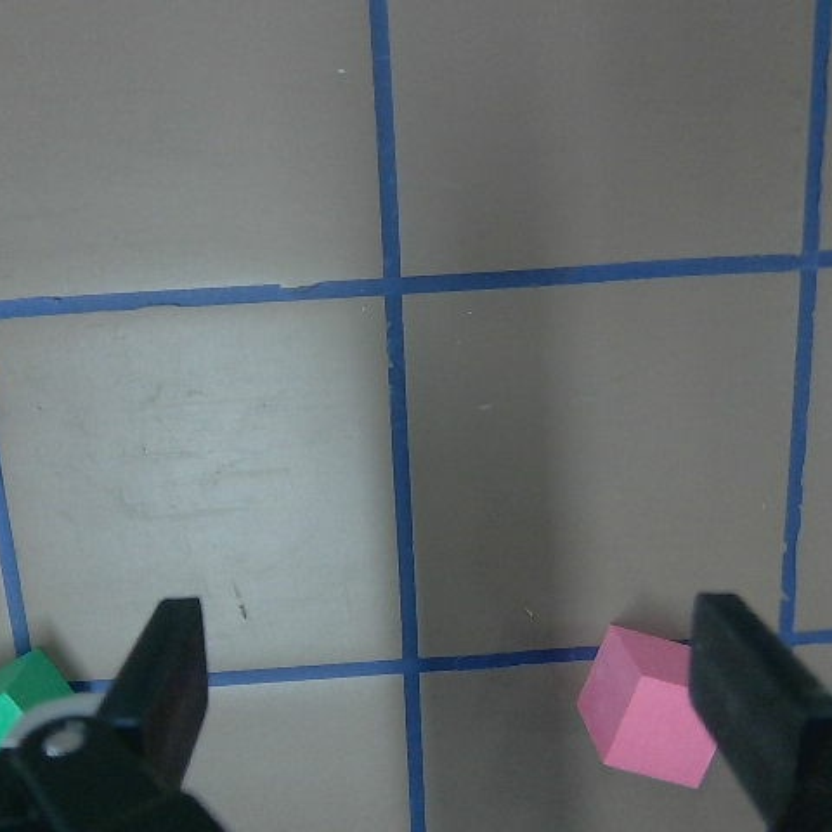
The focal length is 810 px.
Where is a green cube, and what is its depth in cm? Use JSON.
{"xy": [25, 683], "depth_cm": 47.6}
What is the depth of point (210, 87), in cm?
43.4
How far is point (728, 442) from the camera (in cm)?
48.7
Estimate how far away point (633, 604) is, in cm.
50.8
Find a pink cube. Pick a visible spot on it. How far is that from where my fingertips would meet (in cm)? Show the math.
Where the fingertips would meet: at (446, 610), depth: about 15.9 cm
Pink cube: at (645, 728), depth: about 46.0 cm
Ahead = object depth - fingertip depth = 46.0 - 15.9 = 30.1 cm
Right of the fingertips: about 13.5 cm
Down from the fingertips: about 14.0 cm
Total distance = sqrt(ahead^2 + right^2 + down^2) = sqrt(30.1^2 + 13.5^2 + 14.0^2) = 35.8 cm
